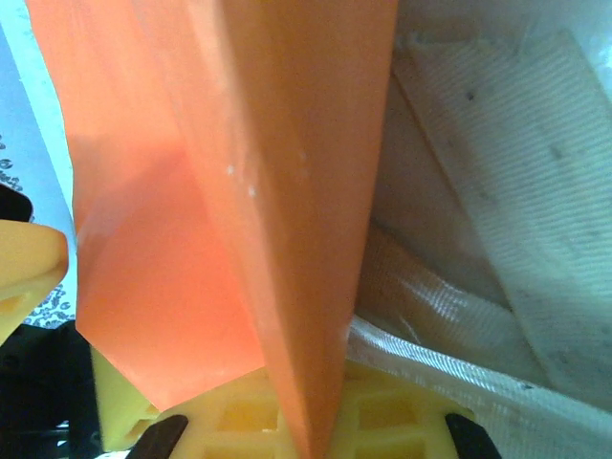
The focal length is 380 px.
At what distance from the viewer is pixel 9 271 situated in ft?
0.27

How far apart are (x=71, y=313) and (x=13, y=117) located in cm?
31.1

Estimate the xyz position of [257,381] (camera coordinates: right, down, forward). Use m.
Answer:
(-0.010, 0.030, 0.076)

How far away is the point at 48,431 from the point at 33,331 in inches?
1.66

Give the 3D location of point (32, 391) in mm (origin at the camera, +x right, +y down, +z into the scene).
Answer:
(-113, 65, 154)

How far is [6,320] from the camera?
8.9 centimetres

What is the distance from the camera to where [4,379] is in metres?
0.14

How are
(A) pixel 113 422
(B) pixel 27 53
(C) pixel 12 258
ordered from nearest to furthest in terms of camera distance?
(C) pixel 12 258 < (A) pixel 113 422 < (B) pixel 27 53

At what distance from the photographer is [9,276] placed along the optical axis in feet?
0.27

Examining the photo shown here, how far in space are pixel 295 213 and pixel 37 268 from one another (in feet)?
0.22

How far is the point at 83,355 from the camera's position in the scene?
0.16 m

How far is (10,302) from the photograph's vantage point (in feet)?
0.29

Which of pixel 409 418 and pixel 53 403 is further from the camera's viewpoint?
pixel 53 403

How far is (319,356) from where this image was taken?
0.07m

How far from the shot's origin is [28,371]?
0.15 m

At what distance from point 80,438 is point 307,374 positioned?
0.14 m

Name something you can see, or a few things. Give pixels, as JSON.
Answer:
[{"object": "ribbon", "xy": [507, 220]}]

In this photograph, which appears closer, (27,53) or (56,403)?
(56,403)
